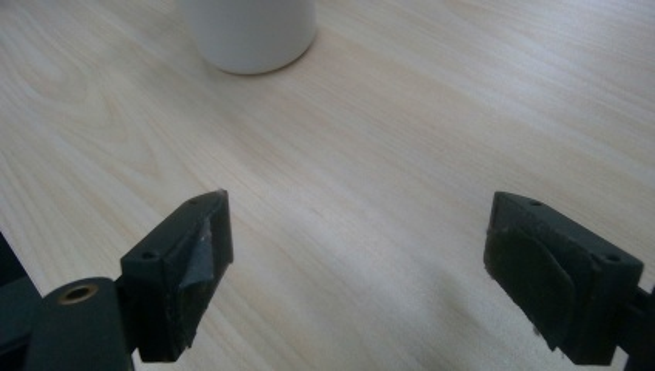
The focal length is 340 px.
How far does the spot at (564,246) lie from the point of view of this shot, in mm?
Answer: About 68 mm
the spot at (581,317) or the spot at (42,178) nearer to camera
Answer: The spot at (581,317)
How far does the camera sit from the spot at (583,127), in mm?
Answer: About 153 mm
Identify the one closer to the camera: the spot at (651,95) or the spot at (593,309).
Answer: The spot at (593,309)
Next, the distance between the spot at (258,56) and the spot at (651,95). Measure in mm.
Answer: About 192 mm
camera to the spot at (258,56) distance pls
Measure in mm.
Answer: About 174 mm
